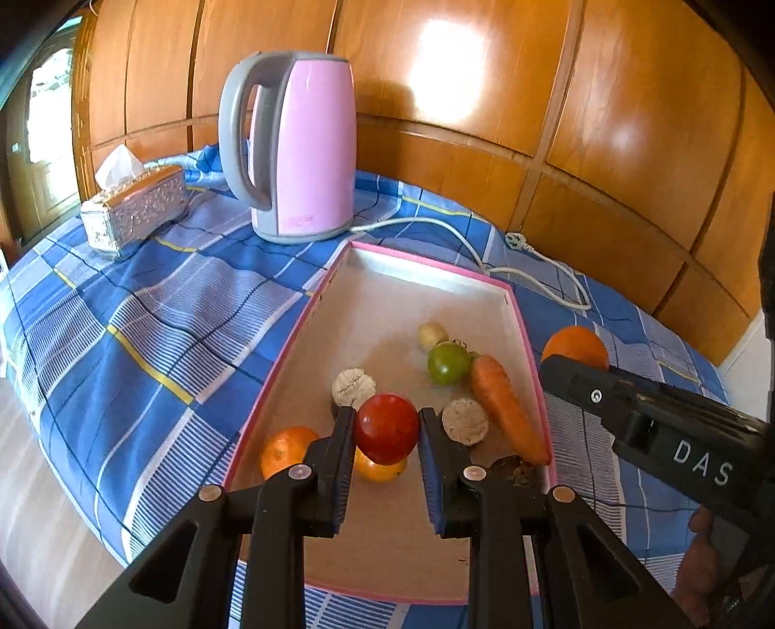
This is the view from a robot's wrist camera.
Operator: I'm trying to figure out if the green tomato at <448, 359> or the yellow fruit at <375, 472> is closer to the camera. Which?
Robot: The yellow fruit
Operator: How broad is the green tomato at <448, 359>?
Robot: Roughly 3.3 cm
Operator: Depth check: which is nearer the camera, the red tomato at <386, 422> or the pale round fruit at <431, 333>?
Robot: The red tomato
